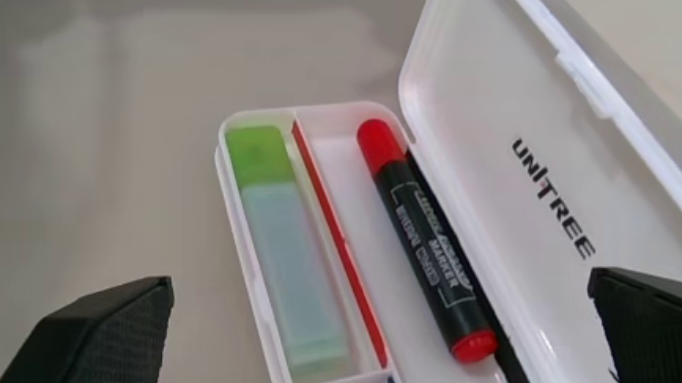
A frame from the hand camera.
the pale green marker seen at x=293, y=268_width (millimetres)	26
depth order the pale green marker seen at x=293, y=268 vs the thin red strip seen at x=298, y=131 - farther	thin red strip
